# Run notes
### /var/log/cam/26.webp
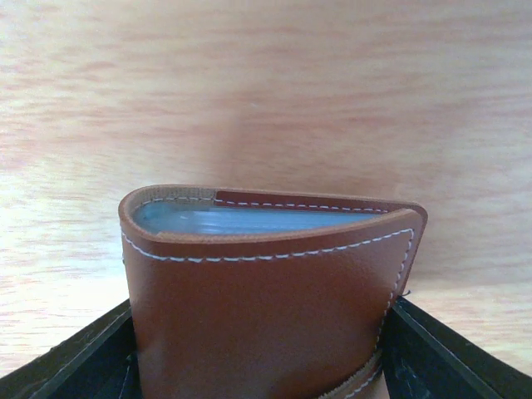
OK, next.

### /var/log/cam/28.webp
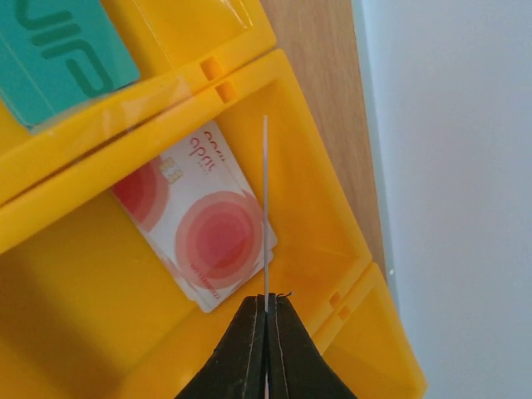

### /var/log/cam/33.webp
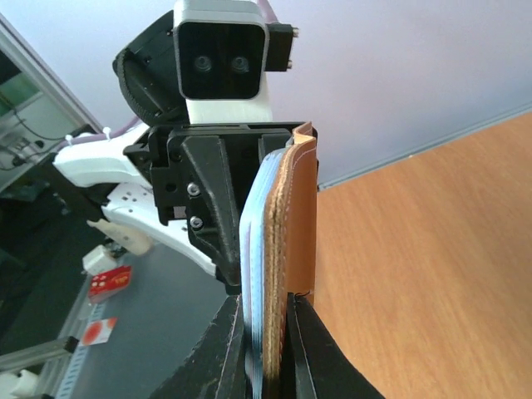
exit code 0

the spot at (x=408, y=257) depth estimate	49.9 cm
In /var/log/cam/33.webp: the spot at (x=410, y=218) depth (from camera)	54.7 cm
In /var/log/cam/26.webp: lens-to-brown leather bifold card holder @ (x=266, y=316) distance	6.5 cm
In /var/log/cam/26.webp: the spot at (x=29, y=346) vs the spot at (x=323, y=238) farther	The spot at (x=29, y=346)
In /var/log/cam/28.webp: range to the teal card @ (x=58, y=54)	13.7 cm
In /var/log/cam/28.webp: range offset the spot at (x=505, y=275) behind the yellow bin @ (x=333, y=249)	8.7 cm
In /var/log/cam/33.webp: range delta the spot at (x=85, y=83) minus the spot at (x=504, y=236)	16.8 cm
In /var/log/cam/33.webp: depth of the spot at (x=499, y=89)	64.1 cm
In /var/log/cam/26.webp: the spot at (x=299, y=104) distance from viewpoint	9.7 cm
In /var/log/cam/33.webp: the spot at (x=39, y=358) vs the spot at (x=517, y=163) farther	The spot at (x=39, y=358)
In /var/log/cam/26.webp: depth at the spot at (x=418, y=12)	8.9 cm
